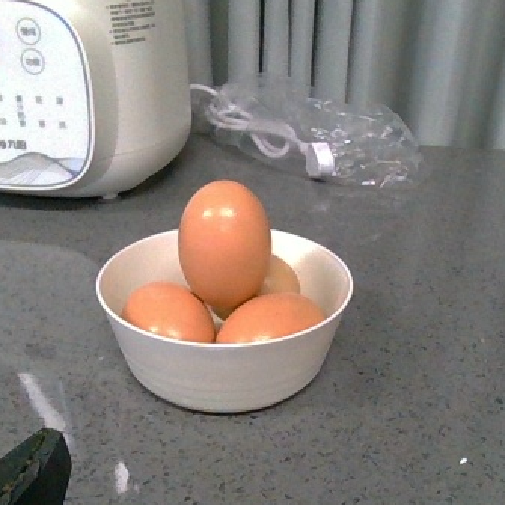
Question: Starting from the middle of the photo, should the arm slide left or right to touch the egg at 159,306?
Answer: left

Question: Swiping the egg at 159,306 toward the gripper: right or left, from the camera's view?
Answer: right

